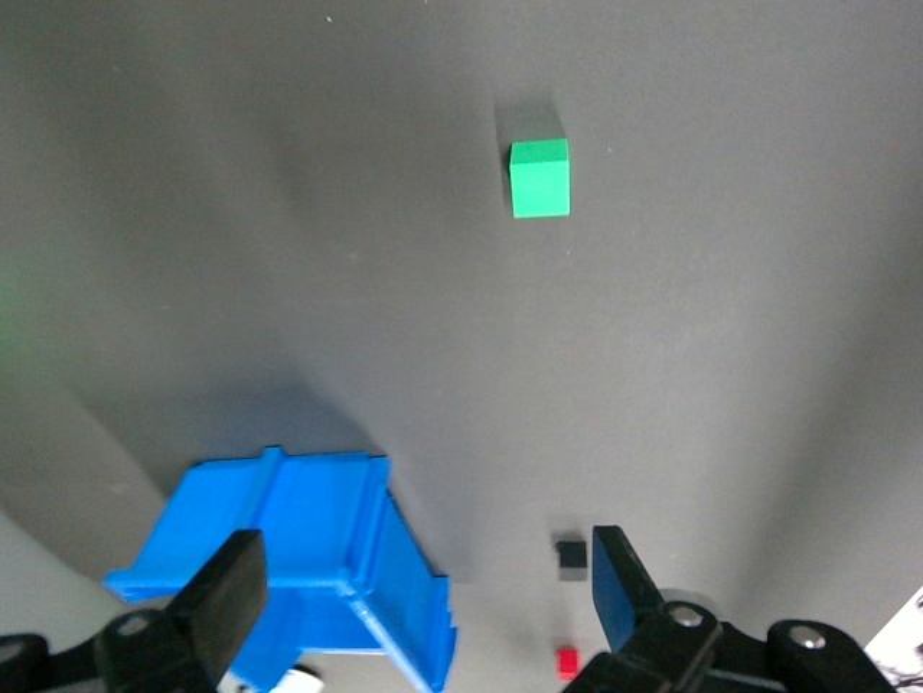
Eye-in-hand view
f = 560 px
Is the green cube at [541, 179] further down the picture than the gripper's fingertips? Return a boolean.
False.
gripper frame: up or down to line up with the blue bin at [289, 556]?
For pointing at the blue bin at [289, 556], the required vertical shift in the gripper frame is down.
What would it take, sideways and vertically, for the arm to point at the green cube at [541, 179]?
About 5.6 cm to the right and 15.1 cm up.
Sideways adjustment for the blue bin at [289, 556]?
From here, 15.1 cm to the left.
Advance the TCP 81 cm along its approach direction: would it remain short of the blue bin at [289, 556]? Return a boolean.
False
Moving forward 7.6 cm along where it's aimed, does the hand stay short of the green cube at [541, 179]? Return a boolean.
True
